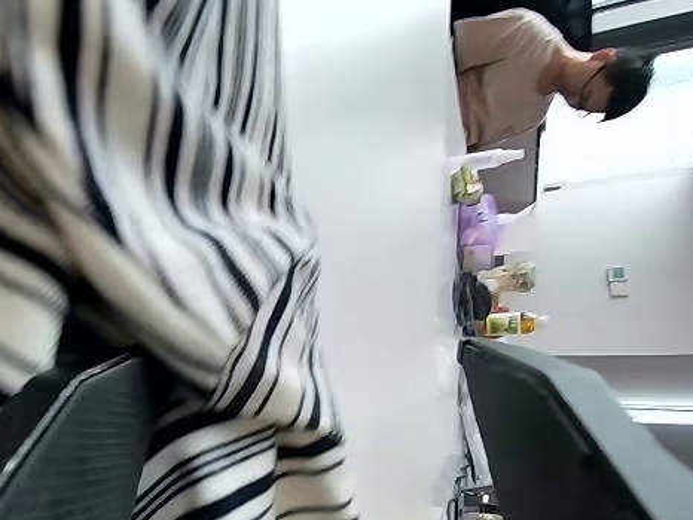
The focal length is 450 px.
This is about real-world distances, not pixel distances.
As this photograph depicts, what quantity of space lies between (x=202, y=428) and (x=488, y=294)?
0.93 metres

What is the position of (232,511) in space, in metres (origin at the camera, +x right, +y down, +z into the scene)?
(-0.026, 0.058, 0.096)

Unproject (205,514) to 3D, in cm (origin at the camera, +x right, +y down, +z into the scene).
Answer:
(-3.1, 5.7, 9.3)

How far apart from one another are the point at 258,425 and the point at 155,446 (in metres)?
0.02

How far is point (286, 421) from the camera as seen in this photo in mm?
109

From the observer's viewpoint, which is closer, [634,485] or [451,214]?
[634,485]

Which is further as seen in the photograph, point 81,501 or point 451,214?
point 451,214

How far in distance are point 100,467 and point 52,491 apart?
0.01m

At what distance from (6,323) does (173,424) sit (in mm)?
38

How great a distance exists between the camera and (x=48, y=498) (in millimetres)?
55

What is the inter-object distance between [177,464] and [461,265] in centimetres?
88.4

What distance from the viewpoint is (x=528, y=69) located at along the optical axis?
1.47 m

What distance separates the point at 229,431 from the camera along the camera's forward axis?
0.10 meters

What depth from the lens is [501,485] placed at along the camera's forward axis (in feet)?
0.27

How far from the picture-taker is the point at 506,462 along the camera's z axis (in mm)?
81

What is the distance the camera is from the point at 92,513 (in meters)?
0.06

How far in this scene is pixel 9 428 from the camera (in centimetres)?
5.5

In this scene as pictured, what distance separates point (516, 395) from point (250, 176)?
9.2 centimetres

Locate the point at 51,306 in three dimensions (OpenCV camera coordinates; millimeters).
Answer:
(-57, 9, 83)

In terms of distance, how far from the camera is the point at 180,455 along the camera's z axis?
9.4 cm
